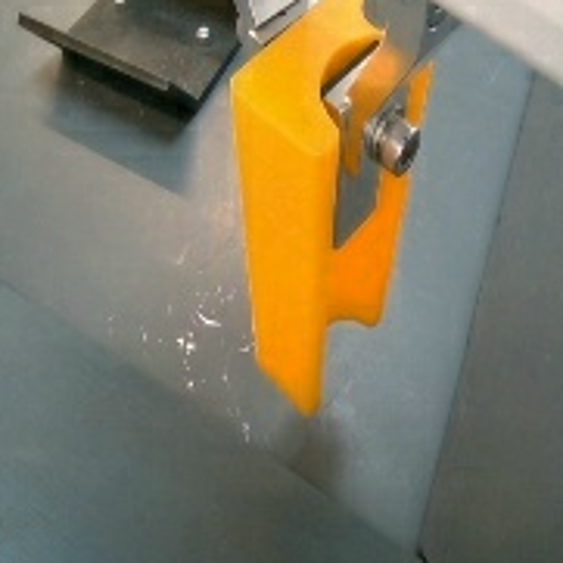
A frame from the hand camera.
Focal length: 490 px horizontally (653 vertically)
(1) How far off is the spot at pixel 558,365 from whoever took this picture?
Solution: The spot at pixel 558,365 sits about 0.205m away.
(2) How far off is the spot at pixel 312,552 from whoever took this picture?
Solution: The spot at pixel 312,552 sits about 0.183m away.
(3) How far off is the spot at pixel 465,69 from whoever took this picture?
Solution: The spot at pixel 465,69 sits about 0.361m away.
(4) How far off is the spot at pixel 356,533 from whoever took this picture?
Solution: The spot at pixel 356,533 sits about 0.204m away.
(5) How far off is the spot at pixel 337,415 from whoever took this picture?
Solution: The spot at pixel 337,415 sits about 0.245m away.
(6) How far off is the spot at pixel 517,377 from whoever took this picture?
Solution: The spot at pixel 517,377 sits about 0.218m away.
